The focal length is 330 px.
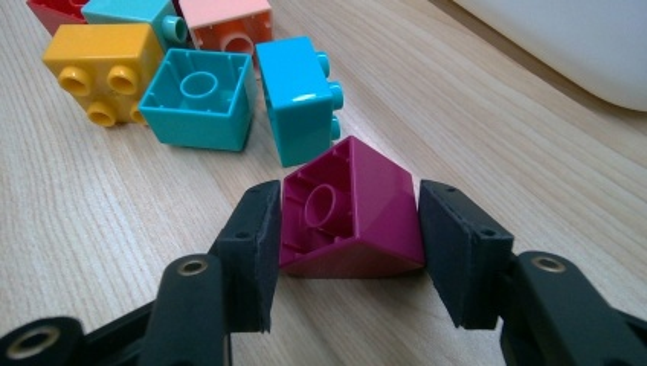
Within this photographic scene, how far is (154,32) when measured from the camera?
12.1 centimetres

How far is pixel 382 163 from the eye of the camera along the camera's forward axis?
0.089 metres

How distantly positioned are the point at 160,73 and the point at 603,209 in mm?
163

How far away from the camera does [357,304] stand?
0.099 meters

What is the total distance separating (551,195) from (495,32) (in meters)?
0.095

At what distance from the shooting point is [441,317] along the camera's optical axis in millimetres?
97

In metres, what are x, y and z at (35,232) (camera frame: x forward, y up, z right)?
(0.109, -0.016, -0.095)

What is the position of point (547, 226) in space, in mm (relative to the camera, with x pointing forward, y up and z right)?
(113, -15, 77)

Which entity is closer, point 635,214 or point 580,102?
point 635,214

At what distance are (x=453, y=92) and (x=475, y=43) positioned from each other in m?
0.039

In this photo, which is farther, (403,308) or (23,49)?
(23,49)

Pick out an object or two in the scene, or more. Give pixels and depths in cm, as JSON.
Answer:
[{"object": "magenta sloped brick", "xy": [366, 206], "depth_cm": 7.7}]

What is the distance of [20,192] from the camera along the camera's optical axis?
0.382 ft

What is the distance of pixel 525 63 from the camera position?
6.15 inches

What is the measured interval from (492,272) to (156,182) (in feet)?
0.360

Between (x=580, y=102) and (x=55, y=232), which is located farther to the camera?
(x=580, y=102)

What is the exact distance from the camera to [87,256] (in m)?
0.105

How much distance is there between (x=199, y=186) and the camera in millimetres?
119
